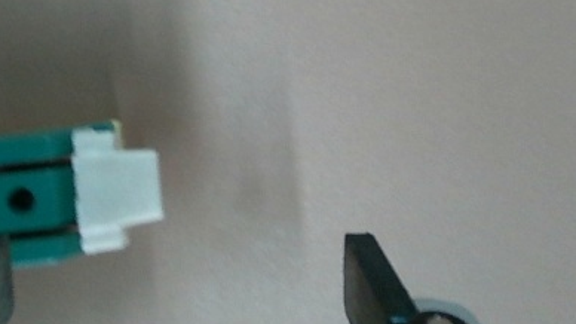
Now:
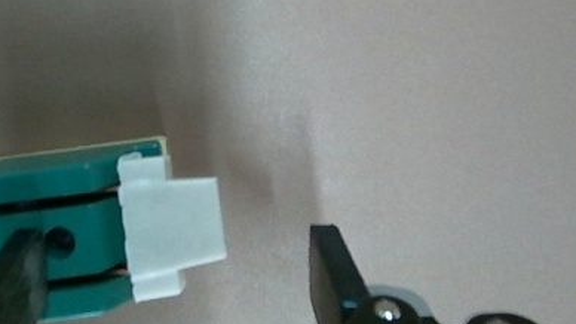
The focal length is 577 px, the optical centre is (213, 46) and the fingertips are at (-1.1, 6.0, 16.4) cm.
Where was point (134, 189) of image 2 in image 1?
[85, 157]
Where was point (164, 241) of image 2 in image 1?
[110, 202]
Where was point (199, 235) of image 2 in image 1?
[140, 198]
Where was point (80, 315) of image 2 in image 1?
[38, 263]
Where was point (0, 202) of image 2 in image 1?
out of view
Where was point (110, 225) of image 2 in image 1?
[64, 187]
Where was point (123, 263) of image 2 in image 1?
[75, 220]
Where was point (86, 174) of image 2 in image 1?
[46, 143]
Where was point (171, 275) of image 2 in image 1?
[116, 232]
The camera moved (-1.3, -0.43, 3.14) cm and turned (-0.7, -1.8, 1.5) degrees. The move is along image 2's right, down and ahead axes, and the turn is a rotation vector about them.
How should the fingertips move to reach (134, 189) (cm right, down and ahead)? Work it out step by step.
Match in image 1: (85, 157)
Lens distortion: small
Corrected for the turn = (85, 157) rotated by (0.7, 1.8, -1.5) degrees = (107, 152)
Disparity in y = 152 - 189 = -37 px
Pixels from centre = 152 - 46 = 106 px
Depth = (focal length * move down - pixels from centre * move ahead) / disparity = (577 * (-0.43) - 106 * 3.14) / (-37) = (-248.11 - 332.84) / (-37) = -580.95 / (-37) = 15.7 cm
Right of the camera = (x - centre x) * depth / focal length = (134 - 213) * 15.7 / 577 = -2.1 cm
Down from the camera = (y - centre y) * depth / focal length = (189 - 46) * 15.7 / 577 = 3.9 cm
From the fingertips = (right, down, depth) - fingertips = (-2.1, 3.9, 15.7) - (-1.1, 6.0, 16.4) = (-1.0, -2.1, -0.7) cm
Between the fingers? no
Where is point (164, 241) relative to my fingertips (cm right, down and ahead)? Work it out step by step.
Match in image 1: (110, 202)
Lens distortion: small
Corrected for the turn = (110, 202) rotated by (0.7, 1.8, -1.5) degrees = (133, 196)
Disparity in y = 196 - 241 = -45 px
Pixels from centre = 196 - 46 = 150 px
Depth = (focal length * move down - pixels from centre * move ahead) / disparity = (577 * (-0.43) - 150 * 3.14) / (-45) = (-248.11 - 471) / (-45) = -719.11 / (-45) = 16.0 cm
Right of the camera = (x - centre x) * depth / focal length = (164 - 213) * 16.0 / 577 = -1.4 cm
Down from the camera = (y - centre y) * depth / focal length = (241 - 46) * 16.0 / 577 = 5.4 cm
From the fingertips = (right, down, depth) - fingertips = (-1.4, 5.4, 16.0) - (-1.1, 6.0, 16.4) = (-0.3, -0.6, -0.4) cm
Between the fingers? yes
